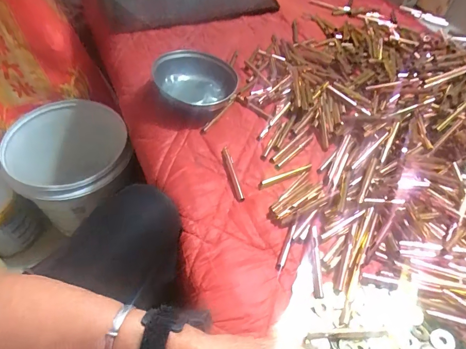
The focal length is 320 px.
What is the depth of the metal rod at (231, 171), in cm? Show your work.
Edge pixels: (223, 148), (240, 202)
Physical span ≈ 8.2 cm
Apparent span = √((240 - 223)² + (202 - 148)²) = 57 px
Depth = focal length × physical span / apparent span = 320 × 8.2 / 57 = 46.0 cm
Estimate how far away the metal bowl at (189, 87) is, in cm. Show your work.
Edge pixels: (152, 78), (238, 78)
Physical span ≈ 14.6 cm
Apparent span = 238 - 152 = 86 px
Depth = focal length × physical span / apparent span = 320 × 14.6 / 86 = 54.3 cm
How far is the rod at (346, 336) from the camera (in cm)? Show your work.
Edge pixels: (307, 335), (387, 333)
Physical span ≈ 8.7 cm
Apparent span = √((387 - 307)² + (335 - 333)²) = 80 px
Depth = focal length × physical span / apparent span = 320 × 8.7 / 80 = 34.8 cm
